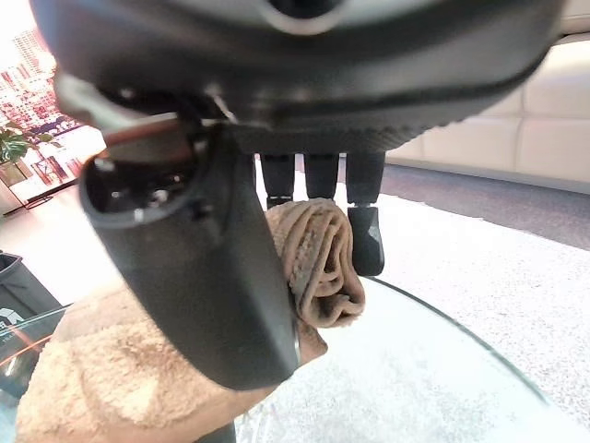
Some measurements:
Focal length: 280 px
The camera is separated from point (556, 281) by 50.2 cm.
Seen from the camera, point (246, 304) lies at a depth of 7.2 cm.
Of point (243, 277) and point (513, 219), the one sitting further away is point (513, 219).
